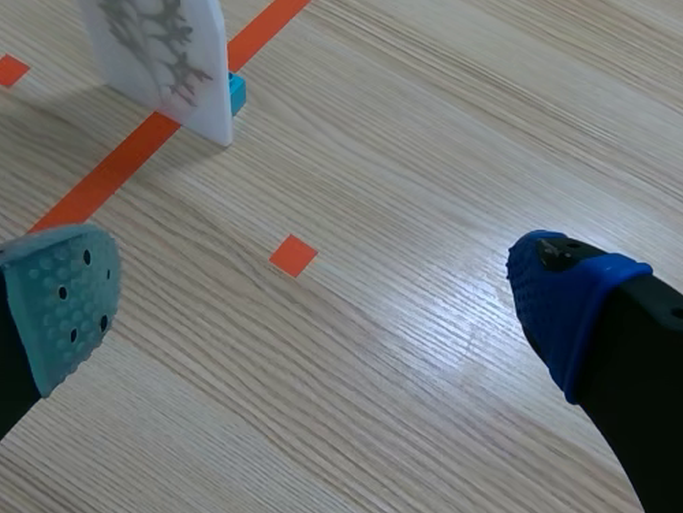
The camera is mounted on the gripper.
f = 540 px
Tell me the distance from the viewpoint to the panel at column 142, row 14. I need it in cm. Digits only.
=> 26.1
Tell me the distance from the viewpoint to the point at column 146, row 370. I need it in cm. Digits only.
=> 27.7
Tell me the distance from the viewpoint to the point at column 282, row 132. I need it in cm. Digits only.
=> 34.0
Tell me the distance from the viewpoint to the point at column 29, row 107. I need it in cm. Digits only.
=> 33.0
Tell me the distance from the viewpoint to the point at column 616, row 277. I need it in cm. Digits only.
=> 8.7
Tell me the distance from the viewpoint to the point at column 338, row 448. I need it in cm. Digits only.
=> 27.0
how far between the panel at column 142, row 14 and the point at column 616, row 277
I need it in cm. Digits only.
=> 25.7
